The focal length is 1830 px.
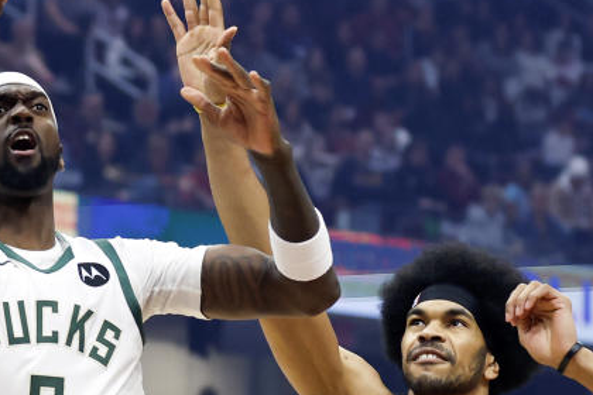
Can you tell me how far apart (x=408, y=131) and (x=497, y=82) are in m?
1.83

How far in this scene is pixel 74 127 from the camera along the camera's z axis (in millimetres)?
14486

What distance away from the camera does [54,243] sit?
3.97 meters

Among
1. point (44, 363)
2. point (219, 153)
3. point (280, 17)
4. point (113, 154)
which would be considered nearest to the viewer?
point (44, 363)

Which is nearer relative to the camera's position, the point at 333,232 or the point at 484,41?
the point at 333,232

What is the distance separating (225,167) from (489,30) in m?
15.7

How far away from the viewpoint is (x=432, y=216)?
1558 centimetres

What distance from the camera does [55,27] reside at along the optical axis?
15.5 meters

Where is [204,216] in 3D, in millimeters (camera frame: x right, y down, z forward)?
(-708, 146, 13996)

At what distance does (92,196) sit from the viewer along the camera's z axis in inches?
529

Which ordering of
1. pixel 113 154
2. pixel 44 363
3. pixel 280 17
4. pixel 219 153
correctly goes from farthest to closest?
pixel 280 17 → pixel 113 154 → pixel 219 153 → pixel 44 363

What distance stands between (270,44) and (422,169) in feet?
6.73

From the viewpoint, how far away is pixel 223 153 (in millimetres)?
4587

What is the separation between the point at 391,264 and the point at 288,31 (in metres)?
3.85

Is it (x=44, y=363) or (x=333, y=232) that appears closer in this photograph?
(x=44, y=363)

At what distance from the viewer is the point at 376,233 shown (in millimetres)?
14892

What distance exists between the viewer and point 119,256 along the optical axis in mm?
4007

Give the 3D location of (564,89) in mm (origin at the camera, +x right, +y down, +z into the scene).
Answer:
(2849, -1148, 19745)

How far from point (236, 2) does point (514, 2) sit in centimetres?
418

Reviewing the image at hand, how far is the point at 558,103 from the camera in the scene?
763 inches

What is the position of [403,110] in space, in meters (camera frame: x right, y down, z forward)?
(1.04, -0.85, 17.99)

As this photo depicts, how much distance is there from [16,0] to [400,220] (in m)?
3.93

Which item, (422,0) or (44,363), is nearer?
(44,363)
